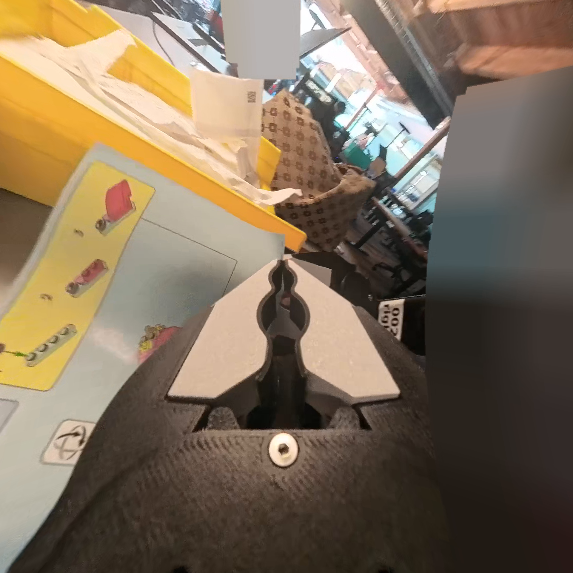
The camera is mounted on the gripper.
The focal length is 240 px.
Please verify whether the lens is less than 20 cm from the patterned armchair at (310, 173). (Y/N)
N.
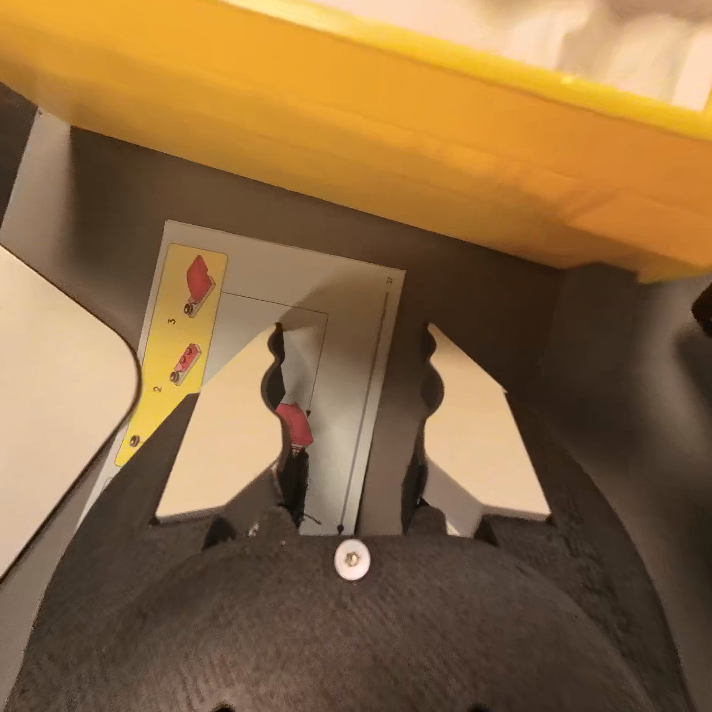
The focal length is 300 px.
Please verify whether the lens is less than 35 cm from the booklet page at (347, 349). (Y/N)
Y.
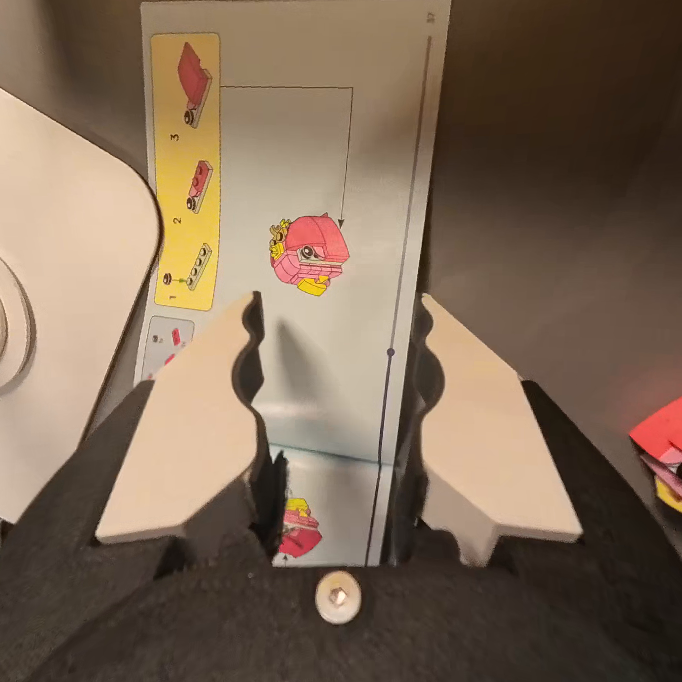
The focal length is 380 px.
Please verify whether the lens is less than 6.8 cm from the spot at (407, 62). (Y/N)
N.
